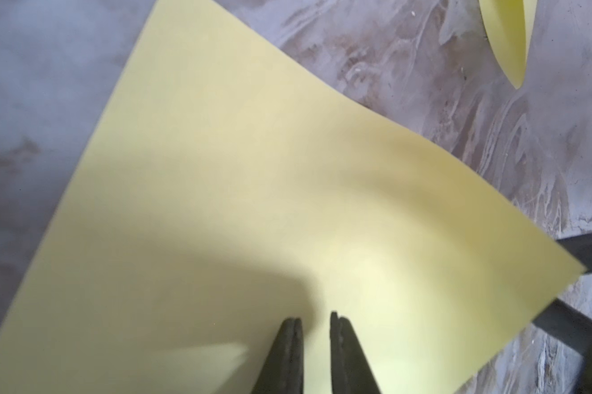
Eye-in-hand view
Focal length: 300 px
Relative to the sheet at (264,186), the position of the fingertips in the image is lower.
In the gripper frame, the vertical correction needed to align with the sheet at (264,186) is 44 millimeters up.
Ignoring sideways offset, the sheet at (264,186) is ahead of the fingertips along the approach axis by 9 millimeters.
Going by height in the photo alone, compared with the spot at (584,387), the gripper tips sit higher.
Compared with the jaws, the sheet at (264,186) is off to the left.
